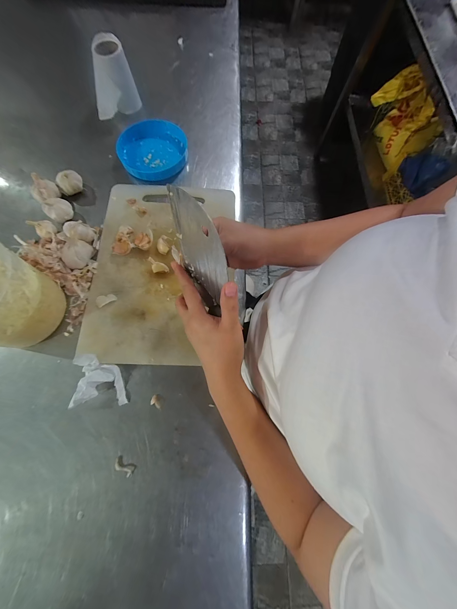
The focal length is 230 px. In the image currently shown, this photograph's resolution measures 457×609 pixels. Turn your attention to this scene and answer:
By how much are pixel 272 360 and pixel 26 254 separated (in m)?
0.45

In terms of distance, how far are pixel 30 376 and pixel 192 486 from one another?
30.0cm

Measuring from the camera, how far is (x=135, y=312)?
380 mm

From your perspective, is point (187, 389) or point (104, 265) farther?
point (104, 265)

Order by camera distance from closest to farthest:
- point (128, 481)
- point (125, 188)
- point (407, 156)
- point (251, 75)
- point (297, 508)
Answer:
1. point (297, 508)
2. point (128, 481)
3. point (125, 188)
4. point (407, 156)
5. point (251, 75)

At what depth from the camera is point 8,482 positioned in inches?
12.61

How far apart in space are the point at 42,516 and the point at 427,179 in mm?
1407

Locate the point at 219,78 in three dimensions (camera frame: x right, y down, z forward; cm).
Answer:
(-2.3, -57.3, 58.4)

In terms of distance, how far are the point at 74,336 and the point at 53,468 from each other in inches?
7.35

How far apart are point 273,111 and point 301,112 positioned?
0.23 m

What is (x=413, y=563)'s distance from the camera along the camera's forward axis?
0.346 ft

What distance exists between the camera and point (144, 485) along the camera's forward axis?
0.32 metres

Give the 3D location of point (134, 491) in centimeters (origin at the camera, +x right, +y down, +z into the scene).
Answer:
(-13.0, 25.6, 31.5)

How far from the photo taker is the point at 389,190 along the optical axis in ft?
3.83

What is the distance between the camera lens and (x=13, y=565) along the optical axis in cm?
29.4

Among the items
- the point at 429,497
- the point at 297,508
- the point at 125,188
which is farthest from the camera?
the point at 125,188

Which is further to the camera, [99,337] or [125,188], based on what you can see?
[125,188]

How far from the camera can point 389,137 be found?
1.14 meters

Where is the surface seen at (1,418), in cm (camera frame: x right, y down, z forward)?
(-34.0, 17.1, 34.5)

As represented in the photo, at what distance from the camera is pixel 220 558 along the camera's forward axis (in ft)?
1.00

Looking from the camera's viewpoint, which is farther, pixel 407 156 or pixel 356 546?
pixel 407 156

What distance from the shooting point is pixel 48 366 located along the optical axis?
366mm

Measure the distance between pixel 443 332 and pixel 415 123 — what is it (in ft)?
4.85
